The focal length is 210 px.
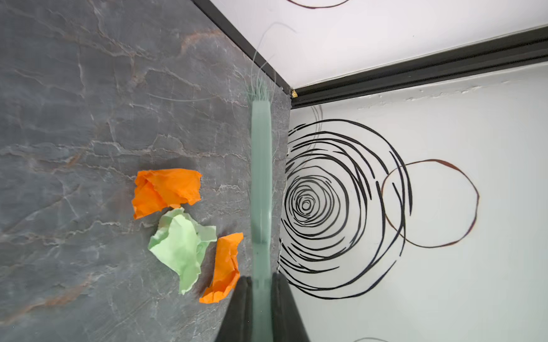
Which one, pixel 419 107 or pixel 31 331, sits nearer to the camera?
pixel 31 331

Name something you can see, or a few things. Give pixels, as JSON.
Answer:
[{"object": "brush", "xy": [260, 173]}]

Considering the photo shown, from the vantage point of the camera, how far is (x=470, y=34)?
0.303m

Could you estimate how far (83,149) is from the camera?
14.6 centimetres

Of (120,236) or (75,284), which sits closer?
(75,284)

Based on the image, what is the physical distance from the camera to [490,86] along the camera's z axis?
32.0cm

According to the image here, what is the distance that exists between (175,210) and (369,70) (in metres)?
0.378

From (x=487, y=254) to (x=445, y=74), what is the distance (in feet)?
0.793

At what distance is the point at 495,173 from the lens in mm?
301

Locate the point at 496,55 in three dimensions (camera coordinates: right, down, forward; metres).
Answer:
(0.301, -0.147, 0.306)

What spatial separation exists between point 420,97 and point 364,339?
370 millimetres

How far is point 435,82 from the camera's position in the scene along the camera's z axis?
0.353 metres

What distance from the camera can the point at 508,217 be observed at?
288mm

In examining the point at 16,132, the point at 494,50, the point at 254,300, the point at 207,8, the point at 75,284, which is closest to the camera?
the point at 254,300

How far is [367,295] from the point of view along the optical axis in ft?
1.149

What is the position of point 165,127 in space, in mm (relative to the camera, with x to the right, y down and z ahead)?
(-107, -40, 199)

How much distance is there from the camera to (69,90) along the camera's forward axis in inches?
5.45

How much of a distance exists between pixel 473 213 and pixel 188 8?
0.430m
